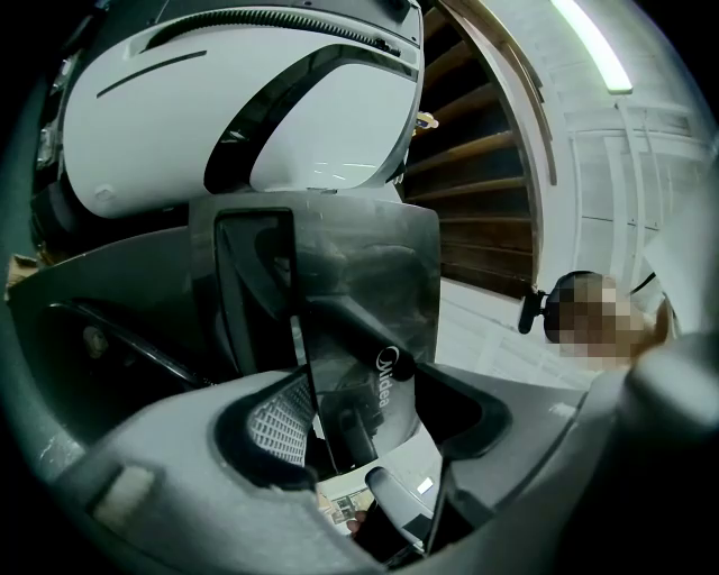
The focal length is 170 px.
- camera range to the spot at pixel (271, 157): 0.3 meters
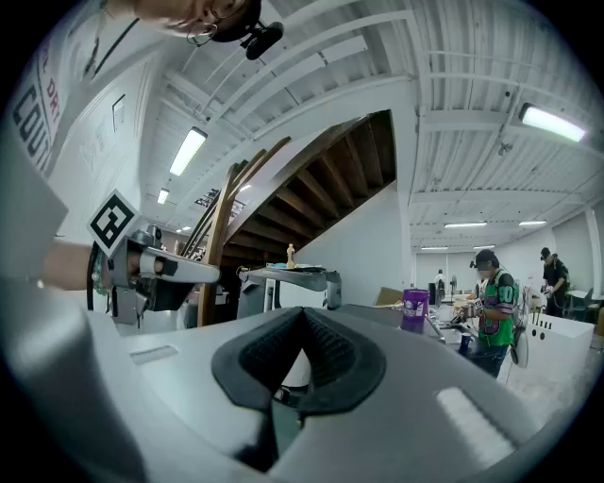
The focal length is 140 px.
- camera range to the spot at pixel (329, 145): 1.1 meters
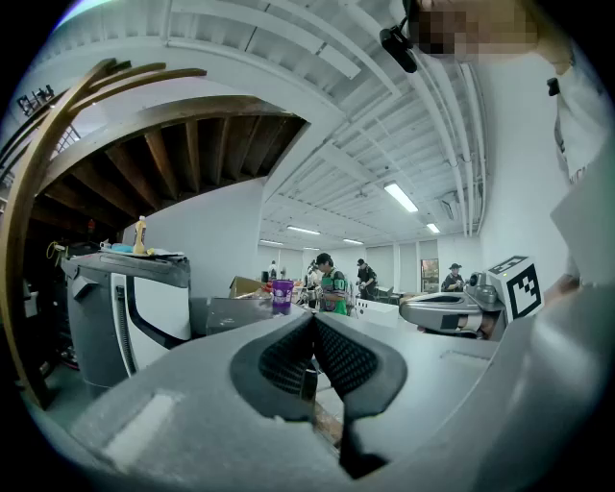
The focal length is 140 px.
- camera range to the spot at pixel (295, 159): 1.6 meters
